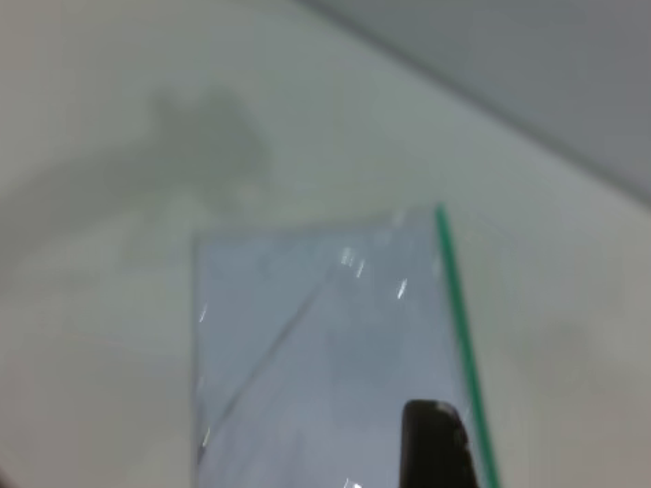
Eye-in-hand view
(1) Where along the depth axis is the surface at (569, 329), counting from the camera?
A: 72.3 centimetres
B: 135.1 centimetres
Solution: A
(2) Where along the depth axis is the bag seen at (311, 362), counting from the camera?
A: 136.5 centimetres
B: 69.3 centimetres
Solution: B
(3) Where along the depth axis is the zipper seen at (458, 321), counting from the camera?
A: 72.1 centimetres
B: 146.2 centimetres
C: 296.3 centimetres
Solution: A
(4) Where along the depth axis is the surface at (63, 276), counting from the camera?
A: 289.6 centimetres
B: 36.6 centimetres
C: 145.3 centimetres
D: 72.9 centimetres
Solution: D
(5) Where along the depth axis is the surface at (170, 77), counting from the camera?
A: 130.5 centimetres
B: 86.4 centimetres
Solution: B
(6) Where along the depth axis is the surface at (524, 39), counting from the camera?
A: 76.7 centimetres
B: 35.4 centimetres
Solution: A
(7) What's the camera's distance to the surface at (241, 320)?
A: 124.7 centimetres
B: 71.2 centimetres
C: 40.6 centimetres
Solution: B
